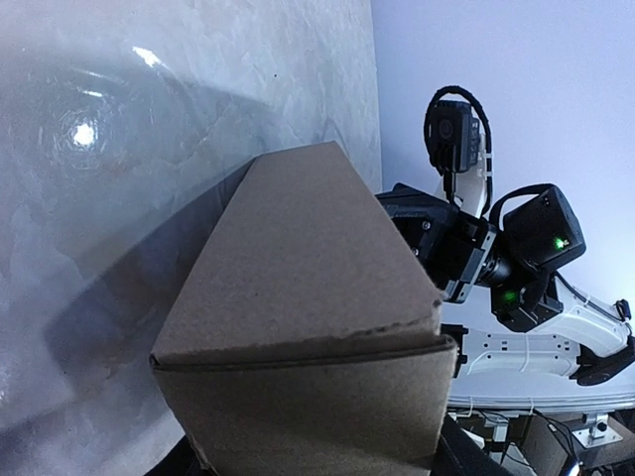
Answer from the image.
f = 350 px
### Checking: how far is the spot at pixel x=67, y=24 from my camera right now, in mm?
I'd say 84 millimeters.

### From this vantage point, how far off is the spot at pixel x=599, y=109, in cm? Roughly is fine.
I'd estimate 51 centimeters.

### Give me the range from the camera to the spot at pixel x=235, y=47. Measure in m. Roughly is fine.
It's roughly 0.18 meters from the lens.

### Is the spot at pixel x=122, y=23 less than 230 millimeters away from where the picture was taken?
Yes.

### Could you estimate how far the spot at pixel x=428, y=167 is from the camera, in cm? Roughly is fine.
Maybe 66 centimeters.

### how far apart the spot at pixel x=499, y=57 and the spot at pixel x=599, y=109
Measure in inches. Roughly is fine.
Estimated: 9 inches.

